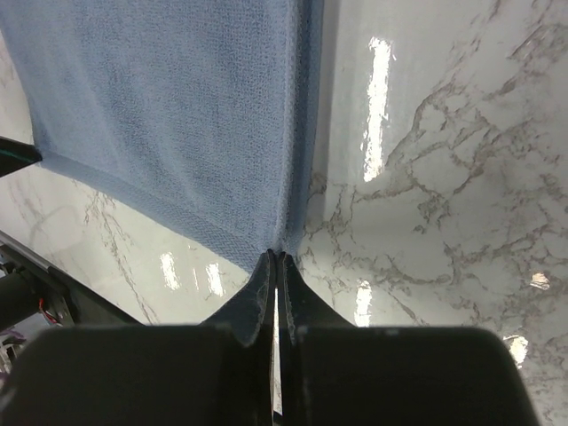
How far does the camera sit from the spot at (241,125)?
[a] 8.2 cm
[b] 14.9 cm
b

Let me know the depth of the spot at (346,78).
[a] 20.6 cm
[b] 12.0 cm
b

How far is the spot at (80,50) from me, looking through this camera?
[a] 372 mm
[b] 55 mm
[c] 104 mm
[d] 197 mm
d

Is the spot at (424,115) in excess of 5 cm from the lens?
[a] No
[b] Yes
b

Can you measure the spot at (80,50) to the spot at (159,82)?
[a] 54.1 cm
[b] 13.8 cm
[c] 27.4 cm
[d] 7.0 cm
d

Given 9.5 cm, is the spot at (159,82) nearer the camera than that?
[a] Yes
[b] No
b

